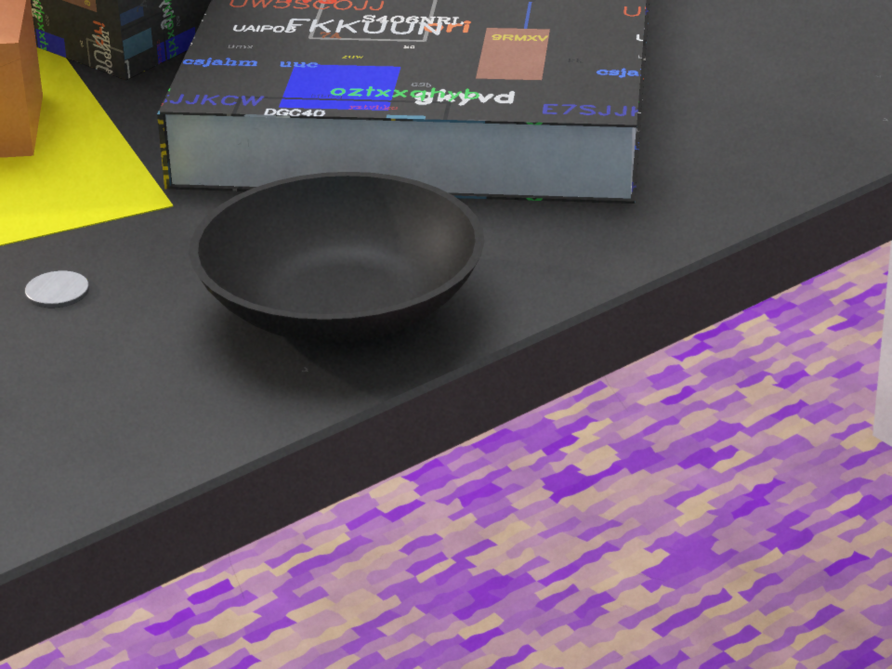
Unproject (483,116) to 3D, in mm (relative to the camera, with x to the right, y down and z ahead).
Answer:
(13, -77, 791)

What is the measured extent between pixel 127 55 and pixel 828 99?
276 mm

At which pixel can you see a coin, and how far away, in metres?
(57, 289), 0.754 metres

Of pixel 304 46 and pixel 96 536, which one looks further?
pixel 304 46

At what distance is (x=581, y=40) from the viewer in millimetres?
843

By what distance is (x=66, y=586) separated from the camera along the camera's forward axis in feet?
2.107

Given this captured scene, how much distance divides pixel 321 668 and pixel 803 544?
1.302 ft

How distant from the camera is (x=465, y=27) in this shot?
85.6 cm

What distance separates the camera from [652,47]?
91.0 cm

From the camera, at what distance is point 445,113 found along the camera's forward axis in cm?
79.4

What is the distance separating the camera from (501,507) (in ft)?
5.935

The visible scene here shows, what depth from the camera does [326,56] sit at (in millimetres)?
837

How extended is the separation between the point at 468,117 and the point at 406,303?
0.116 m

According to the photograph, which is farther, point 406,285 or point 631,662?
point 631,662

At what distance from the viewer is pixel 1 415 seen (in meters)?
0.695

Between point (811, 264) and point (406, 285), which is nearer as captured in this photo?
point (406, 285)

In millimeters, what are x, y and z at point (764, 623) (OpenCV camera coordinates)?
(238, 216, 1680)

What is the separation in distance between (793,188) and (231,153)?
0.203m
